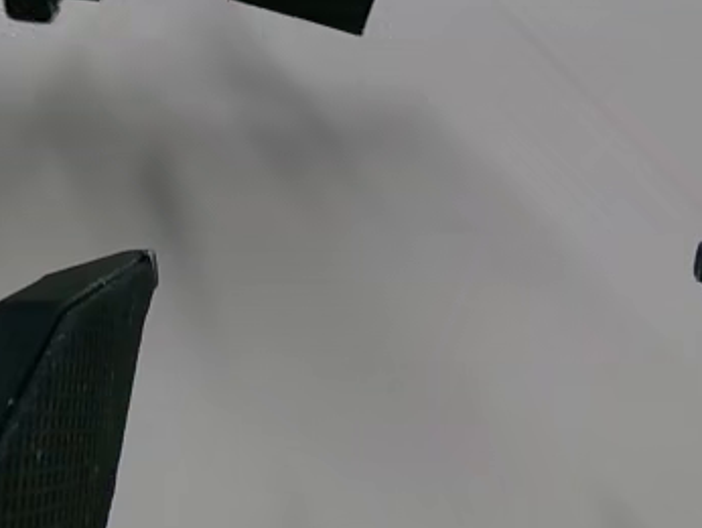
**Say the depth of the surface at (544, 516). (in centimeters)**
Around 20.0 centimeters.

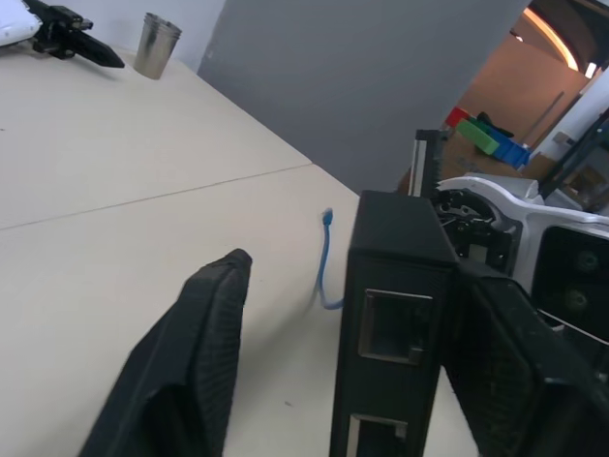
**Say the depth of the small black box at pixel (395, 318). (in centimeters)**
Around 7.8 centimeters.

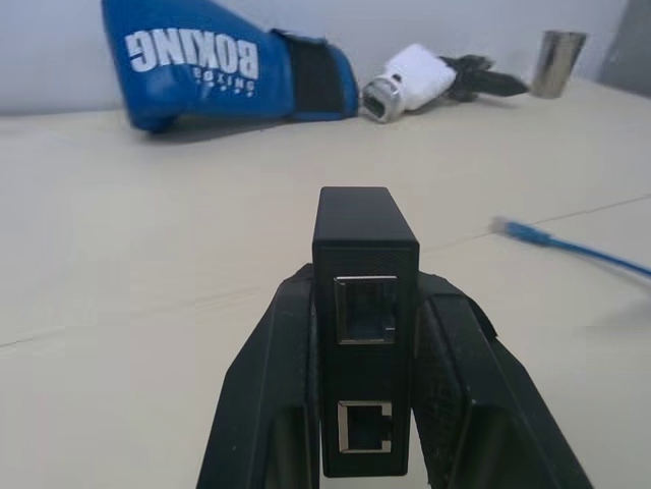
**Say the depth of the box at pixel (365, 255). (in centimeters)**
Around 7.3 centimeters.

